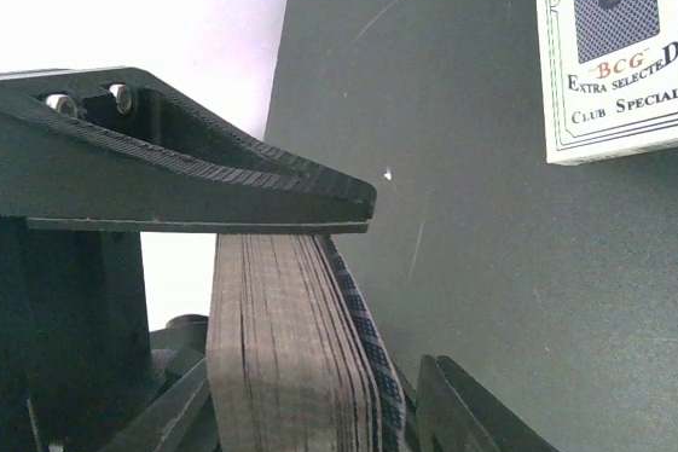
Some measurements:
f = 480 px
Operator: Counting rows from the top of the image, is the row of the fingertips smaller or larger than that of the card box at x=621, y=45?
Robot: The row number is larger for the fingertips.
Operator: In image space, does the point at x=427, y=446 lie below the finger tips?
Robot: Yes.
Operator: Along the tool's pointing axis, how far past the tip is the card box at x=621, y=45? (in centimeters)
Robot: 10.3 cm in the pointing direction.
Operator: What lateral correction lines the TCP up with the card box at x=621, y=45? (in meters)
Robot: About 0.103 m to the right, I think.
